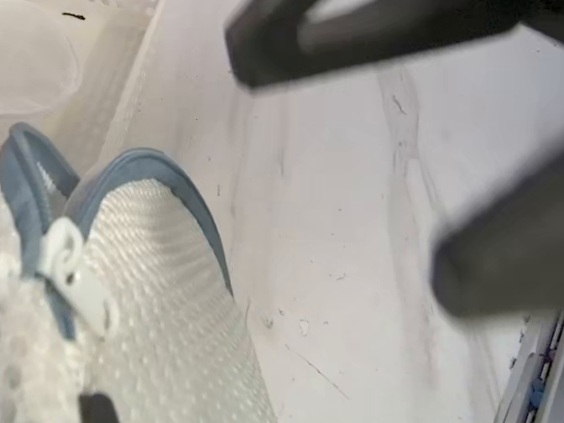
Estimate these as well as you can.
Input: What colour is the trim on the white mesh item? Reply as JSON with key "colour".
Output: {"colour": "blue-grey"}
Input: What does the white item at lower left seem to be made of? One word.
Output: Mesh
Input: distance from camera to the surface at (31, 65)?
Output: 45.7 cm.
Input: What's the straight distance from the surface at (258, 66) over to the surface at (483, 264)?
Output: They're about 5.6 cm apart.
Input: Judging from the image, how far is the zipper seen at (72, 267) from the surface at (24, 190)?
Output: The distance is about 1.6 cm.
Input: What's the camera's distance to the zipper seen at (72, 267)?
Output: I'd estimate 9.2 cm.
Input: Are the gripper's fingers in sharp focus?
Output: No, they're blurry.
